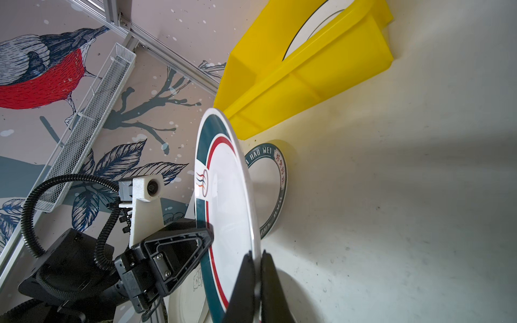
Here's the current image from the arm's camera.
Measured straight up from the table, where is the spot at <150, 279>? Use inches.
Around 5.6 in
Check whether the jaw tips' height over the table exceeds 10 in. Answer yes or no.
No
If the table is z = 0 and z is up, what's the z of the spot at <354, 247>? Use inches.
Around 0.0 in
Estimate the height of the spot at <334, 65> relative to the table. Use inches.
Around 2.0 in
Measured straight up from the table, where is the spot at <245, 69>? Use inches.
Around 1.7 in
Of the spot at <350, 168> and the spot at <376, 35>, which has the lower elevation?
The spot at <350, 168>
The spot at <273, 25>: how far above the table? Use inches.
Around 2.5 in
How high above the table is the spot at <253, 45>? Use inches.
Around 2.6 in
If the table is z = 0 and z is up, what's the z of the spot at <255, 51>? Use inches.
Around 2.1 in
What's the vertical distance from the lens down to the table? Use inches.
Around 8.0 in
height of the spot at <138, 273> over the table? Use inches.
Around 6.2 in
